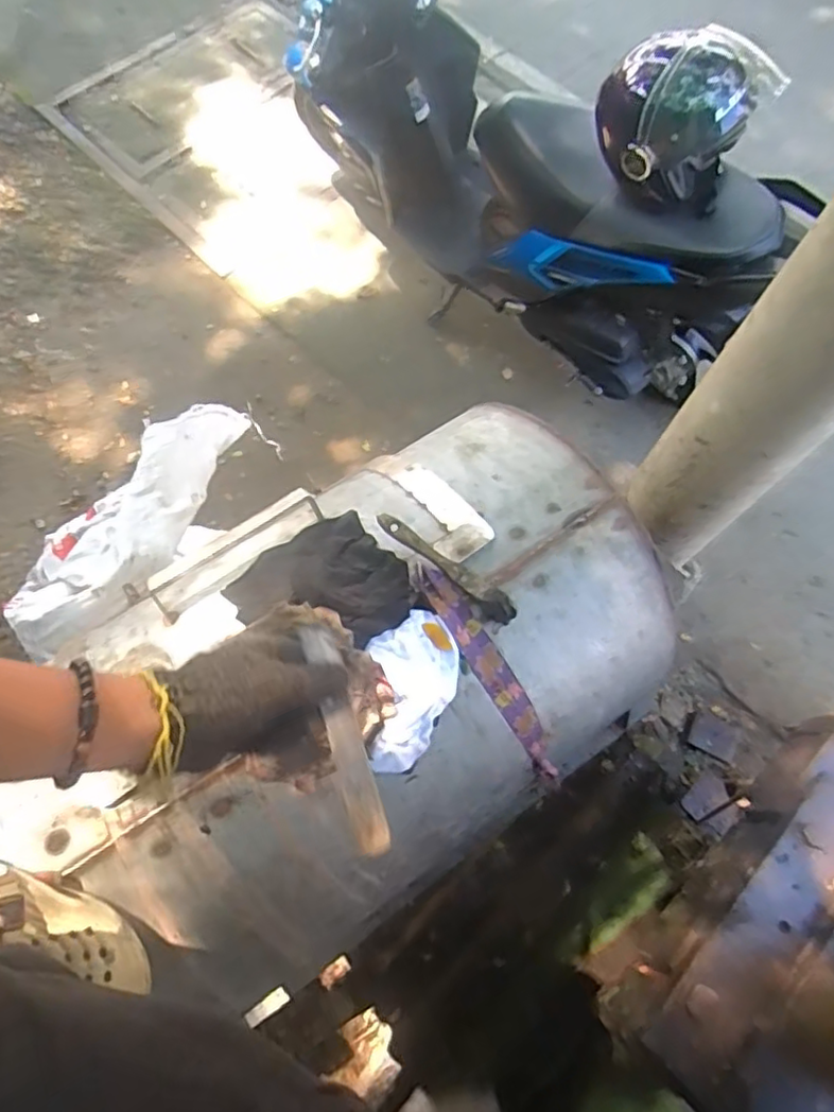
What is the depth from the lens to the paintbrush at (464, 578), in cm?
72.4
